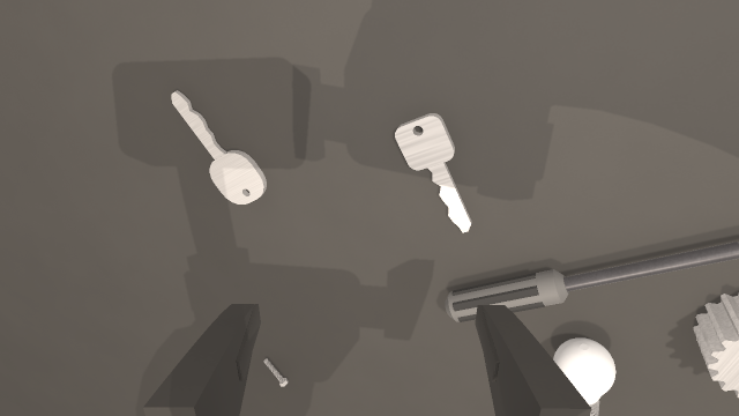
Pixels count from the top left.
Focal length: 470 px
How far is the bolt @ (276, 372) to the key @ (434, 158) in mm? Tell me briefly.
The key @ (434, 158) lies at a distance from the bolt @ (276, 372) of about 178 millimetres.
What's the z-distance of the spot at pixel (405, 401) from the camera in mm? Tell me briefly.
The range from the camera to the spot at pixel (405, 401) is 271 millimetres.
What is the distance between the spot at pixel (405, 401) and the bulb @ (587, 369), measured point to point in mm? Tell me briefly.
The straight-line distance between the spot at pixel (405, 401) and the bulb @ (587, 369) is 113 millimetres.
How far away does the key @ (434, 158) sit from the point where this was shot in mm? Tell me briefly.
The key @ (434, 158) sits 184 millimetres from the camera.
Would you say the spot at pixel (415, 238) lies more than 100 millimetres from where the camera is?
yes
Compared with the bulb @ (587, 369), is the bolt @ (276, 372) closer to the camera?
no
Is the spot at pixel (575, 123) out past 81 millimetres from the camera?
yes
